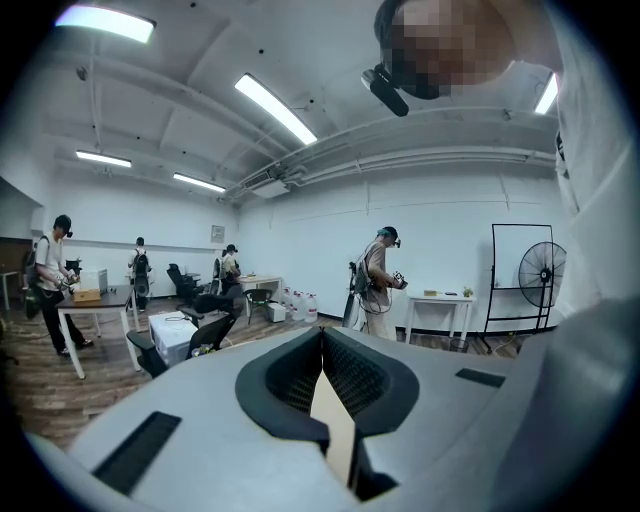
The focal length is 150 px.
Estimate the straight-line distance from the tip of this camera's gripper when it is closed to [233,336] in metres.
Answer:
2.736

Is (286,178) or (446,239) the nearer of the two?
(446,239)

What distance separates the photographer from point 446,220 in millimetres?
2147

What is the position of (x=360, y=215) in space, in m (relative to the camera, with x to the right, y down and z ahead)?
(0.822, -0.807, 2.950)

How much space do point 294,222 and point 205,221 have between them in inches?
129.12

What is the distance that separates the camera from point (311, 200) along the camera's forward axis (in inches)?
142.23

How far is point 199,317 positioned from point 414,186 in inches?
144.08

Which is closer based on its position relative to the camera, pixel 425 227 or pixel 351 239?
pixel 425 227

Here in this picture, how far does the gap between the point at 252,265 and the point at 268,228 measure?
1.316 meters

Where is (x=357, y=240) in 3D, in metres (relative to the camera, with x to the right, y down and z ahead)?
(0.747, -0.296, 2.940)

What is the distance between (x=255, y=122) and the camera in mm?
2148

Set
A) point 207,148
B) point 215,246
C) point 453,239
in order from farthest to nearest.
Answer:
point 215,246
point 207,148
point 453,239

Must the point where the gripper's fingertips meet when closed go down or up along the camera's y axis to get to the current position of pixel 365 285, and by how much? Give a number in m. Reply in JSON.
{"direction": "down", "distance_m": 0.250}

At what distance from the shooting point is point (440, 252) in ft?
7.147

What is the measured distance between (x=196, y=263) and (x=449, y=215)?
6.677m

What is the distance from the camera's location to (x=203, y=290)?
3.632 metres

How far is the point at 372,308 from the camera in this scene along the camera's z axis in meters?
1.438

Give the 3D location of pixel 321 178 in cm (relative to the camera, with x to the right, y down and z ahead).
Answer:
(3.6, -159.2, 293.6)

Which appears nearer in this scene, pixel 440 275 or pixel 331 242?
pixel 440 275

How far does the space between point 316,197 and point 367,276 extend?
8.846ft

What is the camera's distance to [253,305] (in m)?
2.779

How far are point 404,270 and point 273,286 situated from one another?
3.165m

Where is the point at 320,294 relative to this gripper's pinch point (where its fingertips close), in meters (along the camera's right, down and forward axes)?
(0.009, 0.802, 3.136)

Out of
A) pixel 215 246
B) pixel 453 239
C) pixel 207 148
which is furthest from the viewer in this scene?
pixel 215 246

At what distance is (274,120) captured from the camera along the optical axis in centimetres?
218.2

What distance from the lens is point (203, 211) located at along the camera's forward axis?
14.029 feet

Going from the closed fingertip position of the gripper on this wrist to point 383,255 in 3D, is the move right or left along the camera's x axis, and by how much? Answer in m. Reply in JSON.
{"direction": "right", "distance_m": 0.641}
